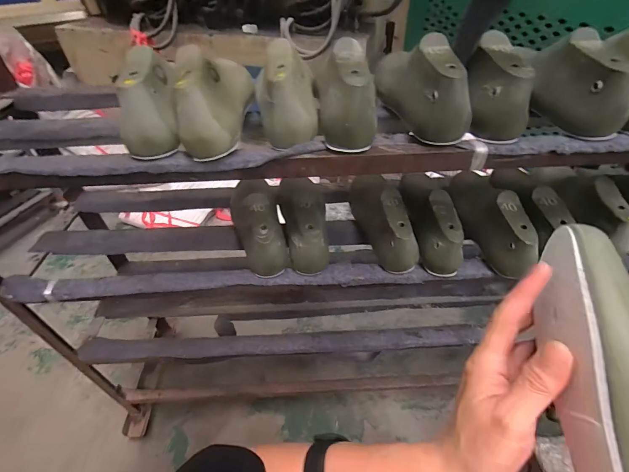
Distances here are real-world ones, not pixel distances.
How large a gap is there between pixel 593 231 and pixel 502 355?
0.354 ft

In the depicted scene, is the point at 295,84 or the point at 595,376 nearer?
the point at 595,376

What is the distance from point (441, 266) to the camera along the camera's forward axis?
0.498m

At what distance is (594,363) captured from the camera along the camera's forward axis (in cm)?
19.2

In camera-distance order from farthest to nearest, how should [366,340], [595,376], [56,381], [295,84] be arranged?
[56,381]
[366,340]
[295,84]
[595,376]

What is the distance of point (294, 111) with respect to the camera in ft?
1.163

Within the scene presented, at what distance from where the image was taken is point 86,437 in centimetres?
94.5

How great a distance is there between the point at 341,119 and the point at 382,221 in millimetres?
213

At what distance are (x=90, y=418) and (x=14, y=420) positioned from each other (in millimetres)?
219

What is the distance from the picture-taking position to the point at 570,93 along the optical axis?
15.08 inches

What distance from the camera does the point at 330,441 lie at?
0.303m

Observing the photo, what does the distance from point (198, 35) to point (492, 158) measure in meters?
1.483

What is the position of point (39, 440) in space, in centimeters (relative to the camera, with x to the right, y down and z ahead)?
(-78.0, 57.9, 93.4)

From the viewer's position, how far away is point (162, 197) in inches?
26.96

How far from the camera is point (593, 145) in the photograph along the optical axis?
1.232 feet

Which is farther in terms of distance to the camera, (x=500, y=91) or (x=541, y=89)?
(x=541, y=89)

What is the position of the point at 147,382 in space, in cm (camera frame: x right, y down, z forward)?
(-49.6, 43.4, 98.2)

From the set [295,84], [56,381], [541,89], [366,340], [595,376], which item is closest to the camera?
[595,376]

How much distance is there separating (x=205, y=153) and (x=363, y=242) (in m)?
0.330

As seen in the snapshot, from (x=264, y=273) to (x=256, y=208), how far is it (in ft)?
0.339

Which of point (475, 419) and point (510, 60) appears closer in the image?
point (475, 419)

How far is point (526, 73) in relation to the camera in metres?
0.343

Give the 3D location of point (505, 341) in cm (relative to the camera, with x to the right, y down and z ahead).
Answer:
(13.7, 7.6, 23.8)
